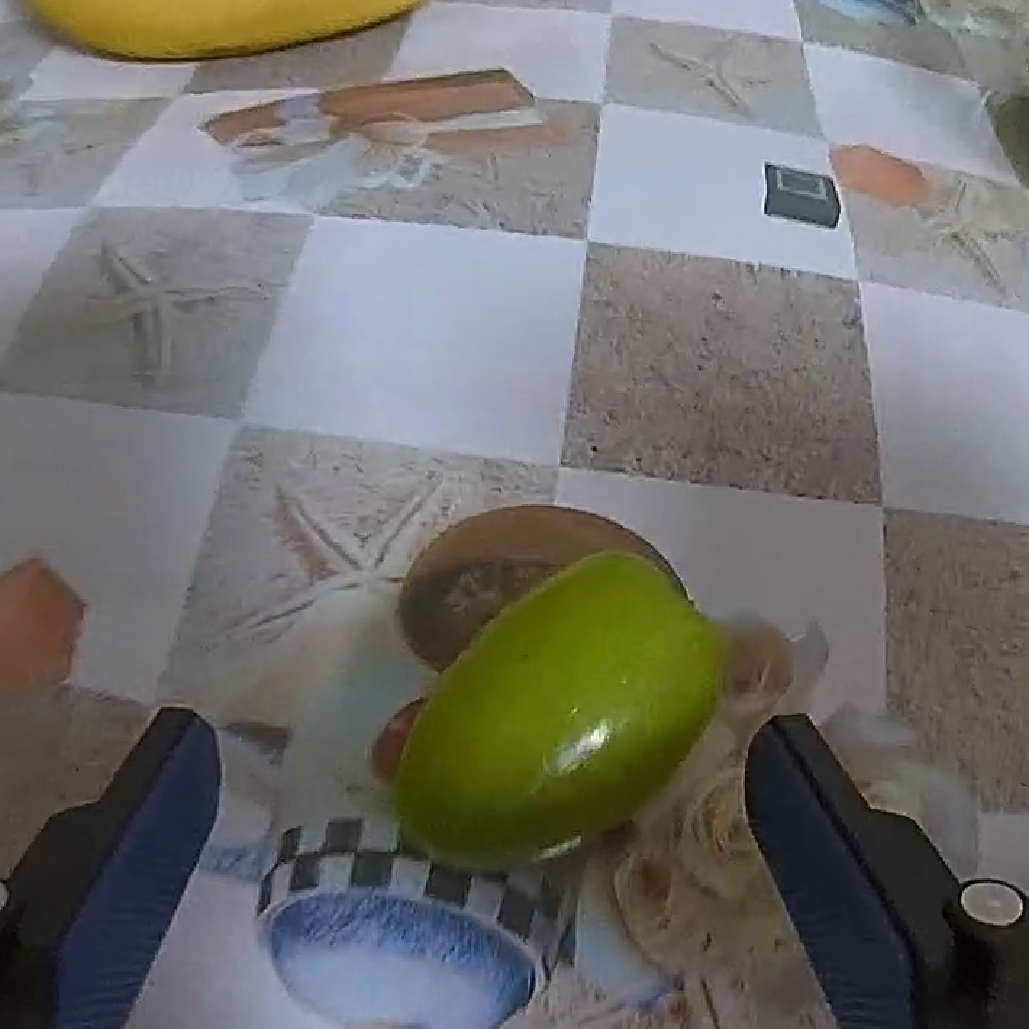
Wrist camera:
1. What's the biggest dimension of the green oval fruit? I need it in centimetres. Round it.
I'd put the green oval fruit at 5 centimeters.
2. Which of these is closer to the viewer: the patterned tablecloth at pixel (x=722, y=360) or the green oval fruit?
The nearer one is the green oval fruit.
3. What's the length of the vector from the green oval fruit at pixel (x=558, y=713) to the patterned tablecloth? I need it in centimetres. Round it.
roughly 10 centimeters
